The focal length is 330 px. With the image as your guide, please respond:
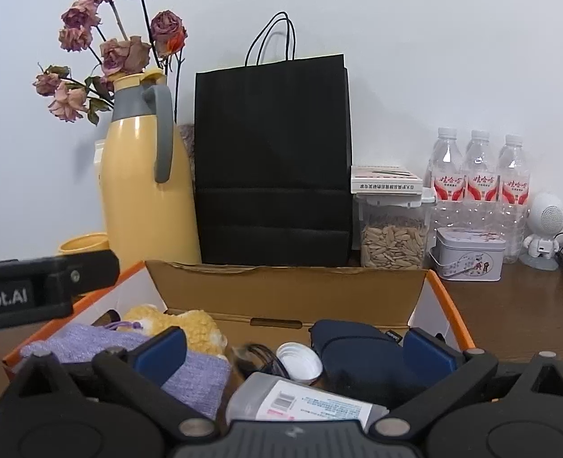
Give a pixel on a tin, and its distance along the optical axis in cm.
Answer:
(468, 259), 43.0 cm

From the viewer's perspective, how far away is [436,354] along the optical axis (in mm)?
98

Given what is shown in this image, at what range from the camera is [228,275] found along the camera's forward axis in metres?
0.358

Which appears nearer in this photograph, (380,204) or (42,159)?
(380,204)

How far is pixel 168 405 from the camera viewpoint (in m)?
0.061

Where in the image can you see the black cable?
[261, 354]

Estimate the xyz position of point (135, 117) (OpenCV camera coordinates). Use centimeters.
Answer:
(-19.8, -15.3, 40.3)

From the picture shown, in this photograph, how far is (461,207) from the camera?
1.617 ft

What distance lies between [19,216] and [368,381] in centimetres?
118.8

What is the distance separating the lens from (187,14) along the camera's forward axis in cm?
57.2

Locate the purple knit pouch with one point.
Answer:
[201, 371]

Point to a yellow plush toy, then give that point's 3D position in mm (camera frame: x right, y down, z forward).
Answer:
(192, 324), at (-77, 81, 270)

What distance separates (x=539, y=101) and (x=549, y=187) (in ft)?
0.543

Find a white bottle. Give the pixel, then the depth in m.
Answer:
(300, 403), 0.158 m

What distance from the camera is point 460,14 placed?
0.445 meters

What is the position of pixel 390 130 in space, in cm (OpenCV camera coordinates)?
(18.9, -17.5, 54.5)

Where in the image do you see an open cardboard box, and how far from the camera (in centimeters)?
[282, 286], 34.8 centimeters

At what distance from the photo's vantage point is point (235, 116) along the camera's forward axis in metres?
0.505

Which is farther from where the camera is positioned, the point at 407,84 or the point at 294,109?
the point at 407,84

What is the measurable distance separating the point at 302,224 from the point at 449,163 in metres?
0.271

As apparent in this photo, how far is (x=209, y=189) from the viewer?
54.2 cm

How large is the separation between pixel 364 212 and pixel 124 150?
34.4 centimetres

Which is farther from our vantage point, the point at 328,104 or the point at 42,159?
the point at 42,159
